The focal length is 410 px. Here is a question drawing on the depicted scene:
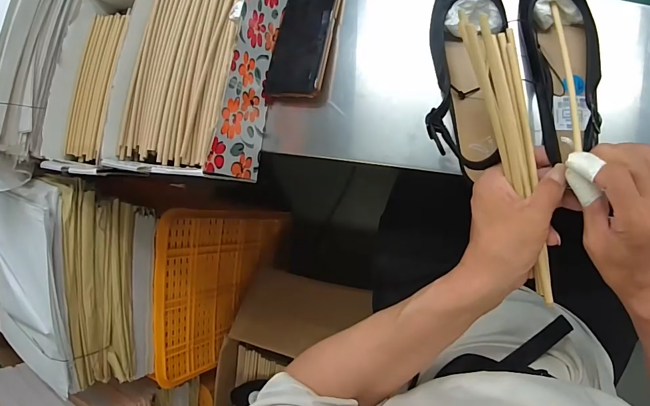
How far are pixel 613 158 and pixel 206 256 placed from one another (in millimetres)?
876

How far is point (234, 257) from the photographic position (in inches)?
42.46

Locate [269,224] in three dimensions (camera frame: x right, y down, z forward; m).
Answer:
(-0.167, 0.064, 1.222)

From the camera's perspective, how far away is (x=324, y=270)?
4.404ft

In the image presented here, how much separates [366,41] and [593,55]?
1.253m

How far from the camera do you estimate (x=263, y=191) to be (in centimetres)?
141.1

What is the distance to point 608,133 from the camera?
1188mm

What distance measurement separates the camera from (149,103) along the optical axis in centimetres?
51.1

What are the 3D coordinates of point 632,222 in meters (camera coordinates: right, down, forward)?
(0.222, 0.018, 0.238)

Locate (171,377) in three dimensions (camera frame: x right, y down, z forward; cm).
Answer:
(-37.8, 40.5, 85.8)

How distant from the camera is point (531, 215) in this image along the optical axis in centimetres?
29.4

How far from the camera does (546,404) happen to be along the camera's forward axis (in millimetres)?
276

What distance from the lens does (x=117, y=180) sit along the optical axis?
934 millimetres

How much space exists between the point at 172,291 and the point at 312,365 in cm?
58.3

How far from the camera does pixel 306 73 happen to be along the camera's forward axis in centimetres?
53.7
